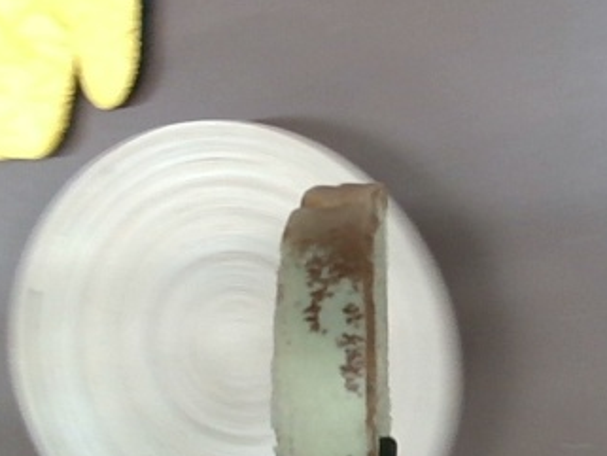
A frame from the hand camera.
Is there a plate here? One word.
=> Yes
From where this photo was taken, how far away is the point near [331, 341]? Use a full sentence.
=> Measured from the camera, the point near [331, 341] is 13.2 cm away.
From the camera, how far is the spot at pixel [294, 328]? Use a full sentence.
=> The z-distance from the camera to the spot at pixel [294, 328] is 13.5 cm.
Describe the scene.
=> A round, pale plate with faint rings sits on a plain grey surface. A pale green and brown object is in view over the plate, and part of a fuzzy yellow item shows in the top left corner.
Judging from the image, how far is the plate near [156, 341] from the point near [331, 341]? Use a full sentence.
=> A string stretched from the plate near [156, 341] to the point near [331, 341] would measure 40.1 cm.
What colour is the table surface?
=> The table surface is grey.
